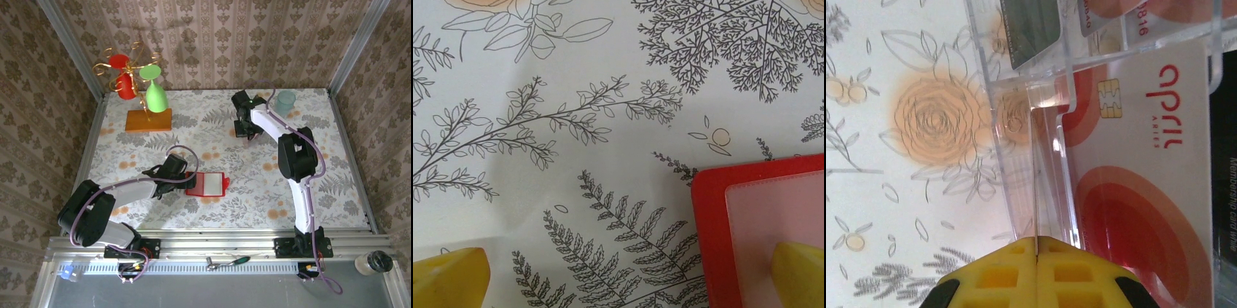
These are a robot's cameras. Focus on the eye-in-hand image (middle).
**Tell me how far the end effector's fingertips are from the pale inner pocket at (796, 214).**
6.9 centimetres

